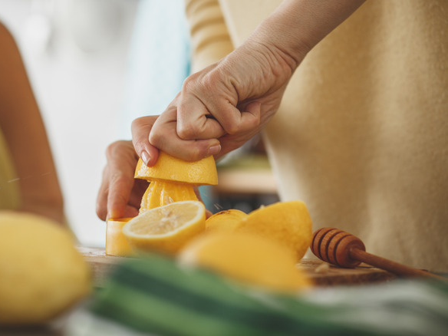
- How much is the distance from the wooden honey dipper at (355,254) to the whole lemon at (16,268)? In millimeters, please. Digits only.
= 314
